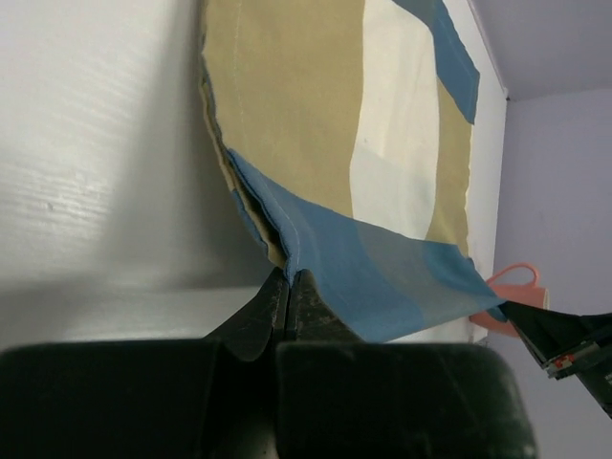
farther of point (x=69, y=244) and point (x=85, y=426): point (x=69, y=244)
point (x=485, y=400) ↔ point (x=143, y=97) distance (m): 0.157
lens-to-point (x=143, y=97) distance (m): 0.147
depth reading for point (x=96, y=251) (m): 0.135
